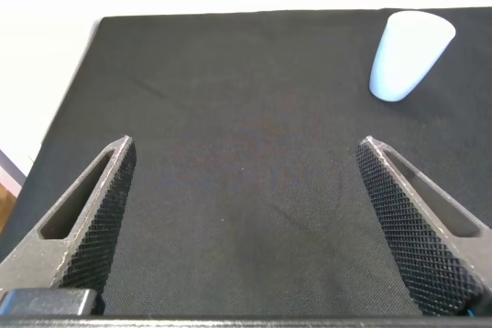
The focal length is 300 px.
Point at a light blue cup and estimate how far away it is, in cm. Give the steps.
Pixel: (414, 45)
Edge pixels: (382, 37), (428, 70)
Apparent span = sqrt((428 - 382)^2 + (70 - 37)^2) = 57 px
True span: about 7.2 cm
Distance = focal length * true span / apparent span = 300 * 7.2 / 57 = 37.9 cm
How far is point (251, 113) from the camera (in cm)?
42.2
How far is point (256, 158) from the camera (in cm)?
37.2
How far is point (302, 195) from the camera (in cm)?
33.9
